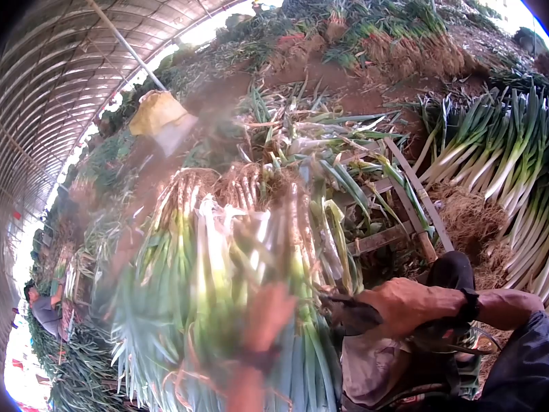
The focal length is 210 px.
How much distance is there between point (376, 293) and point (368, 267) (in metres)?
0.57

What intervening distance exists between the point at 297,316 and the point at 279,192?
0.42 meters

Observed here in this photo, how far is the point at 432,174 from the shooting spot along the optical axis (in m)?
0.71

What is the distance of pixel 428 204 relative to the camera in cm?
51.9

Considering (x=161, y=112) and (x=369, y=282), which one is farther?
(x=161, y=112)

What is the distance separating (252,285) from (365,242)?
1.127 feet

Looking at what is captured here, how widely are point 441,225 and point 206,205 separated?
706mm

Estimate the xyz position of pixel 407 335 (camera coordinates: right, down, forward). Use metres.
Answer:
(0.218, 0.209, 0.246)

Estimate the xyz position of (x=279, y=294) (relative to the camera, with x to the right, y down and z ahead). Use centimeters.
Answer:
(0.8, 16.5, 37.3)

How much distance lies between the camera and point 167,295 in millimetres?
464

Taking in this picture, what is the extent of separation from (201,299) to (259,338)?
20.0 cm

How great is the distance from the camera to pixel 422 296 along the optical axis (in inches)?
9.20

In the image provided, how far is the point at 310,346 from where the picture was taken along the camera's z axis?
39.5 cm

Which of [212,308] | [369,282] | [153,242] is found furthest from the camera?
[369,282]

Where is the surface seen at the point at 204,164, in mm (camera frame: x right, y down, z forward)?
(-427, -259, 1236)

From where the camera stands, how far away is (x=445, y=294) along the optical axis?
0.22m

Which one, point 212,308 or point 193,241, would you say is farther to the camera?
point 193,241

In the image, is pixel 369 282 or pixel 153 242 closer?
pixel 153 242

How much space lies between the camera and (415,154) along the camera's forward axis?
85.4 centimetres

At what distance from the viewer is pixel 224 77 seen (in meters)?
2.46

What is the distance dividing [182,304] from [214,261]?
14.5 cm

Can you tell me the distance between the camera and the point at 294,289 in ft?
1.54

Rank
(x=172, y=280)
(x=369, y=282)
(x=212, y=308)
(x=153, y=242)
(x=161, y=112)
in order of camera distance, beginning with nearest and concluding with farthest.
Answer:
(x=212, y=308), (x=172, y=280), (x=153, y=242), (x=369, y=282), (x=161, y=112)
